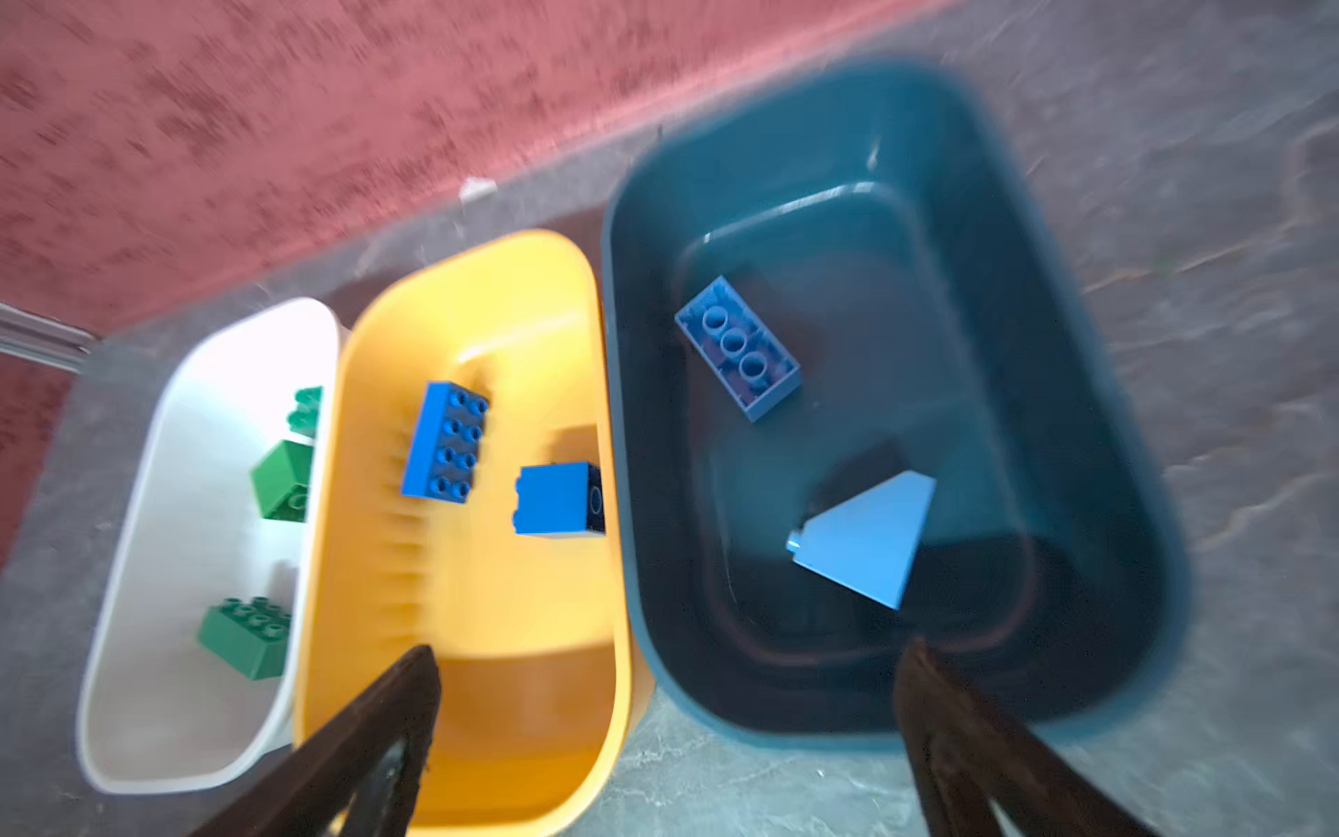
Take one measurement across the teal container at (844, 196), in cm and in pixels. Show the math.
True span ≈ 16.6 cm
Edge pixels: (622, 534), (1099, 344)
Apparent span = √((1099 - 622)² + (534 - 344)²) = 513 px
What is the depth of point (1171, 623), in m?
0.121
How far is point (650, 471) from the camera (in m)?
0.202
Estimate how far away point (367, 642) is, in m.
0.238
